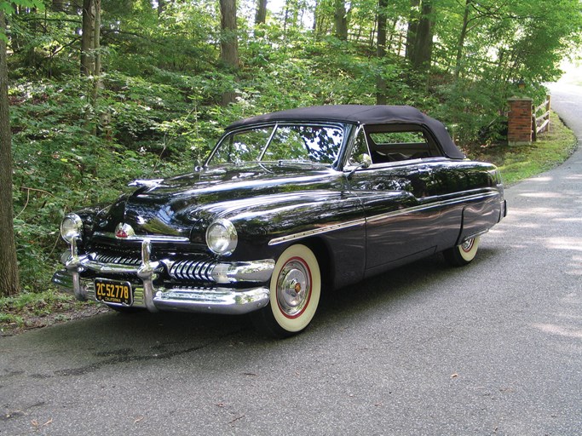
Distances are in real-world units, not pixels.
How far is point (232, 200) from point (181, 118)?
684 cm

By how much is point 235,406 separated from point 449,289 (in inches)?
115

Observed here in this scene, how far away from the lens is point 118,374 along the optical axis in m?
3.52

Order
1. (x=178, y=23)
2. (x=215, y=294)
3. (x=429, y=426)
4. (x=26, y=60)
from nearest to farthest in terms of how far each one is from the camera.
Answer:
(x=429, y=426)
(x=215, y=294)
(x=26, y=60)
(x=178, y=23)

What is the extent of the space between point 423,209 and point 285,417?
2917 mm

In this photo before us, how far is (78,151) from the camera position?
28.3 feet

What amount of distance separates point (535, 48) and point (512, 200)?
8.38 metres

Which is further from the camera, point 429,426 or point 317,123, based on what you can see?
point 317,123

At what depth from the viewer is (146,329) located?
14.4ft

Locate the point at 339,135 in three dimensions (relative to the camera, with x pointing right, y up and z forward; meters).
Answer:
(0.43, 0.72, 4.99)

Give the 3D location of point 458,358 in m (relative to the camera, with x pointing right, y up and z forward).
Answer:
(1.09, -0.91, 3.68)

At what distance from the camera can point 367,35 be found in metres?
31.7

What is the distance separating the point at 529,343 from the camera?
392 centimetres

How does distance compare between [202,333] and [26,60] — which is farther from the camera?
[26,60]

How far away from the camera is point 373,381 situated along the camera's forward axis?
3355 mm

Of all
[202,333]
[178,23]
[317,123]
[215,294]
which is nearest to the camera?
[215,294]

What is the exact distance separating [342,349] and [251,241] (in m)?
0.98

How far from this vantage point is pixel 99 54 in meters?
9.42

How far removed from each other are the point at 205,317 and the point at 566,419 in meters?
2.73

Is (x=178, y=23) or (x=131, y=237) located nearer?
(x=131, y=237)

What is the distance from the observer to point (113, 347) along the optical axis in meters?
4.01

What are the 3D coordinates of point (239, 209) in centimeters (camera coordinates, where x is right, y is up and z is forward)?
(-35, 6, 387)

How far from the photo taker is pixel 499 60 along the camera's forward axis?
16.6 meters
